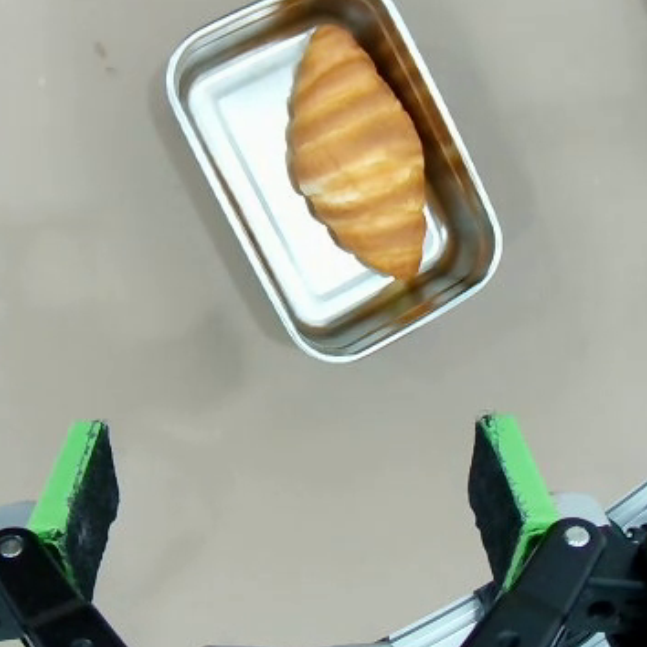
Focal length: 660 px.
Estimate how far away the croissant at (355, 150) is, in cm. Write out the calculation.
Physical size: about 12.5 cm
Edges: (349, 34), (361, 262)
Size in pixels = sqrt((361 - 349)^2 + (262 - 34)^2) = 228 px
Depth = focal length * physical size / size in pixels = 660 * 12.5 / 228 = 36.2 cm
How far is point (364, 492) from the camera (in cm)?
39.6
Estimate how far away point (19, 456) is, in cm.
36.5
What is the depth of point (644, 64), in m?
0.409
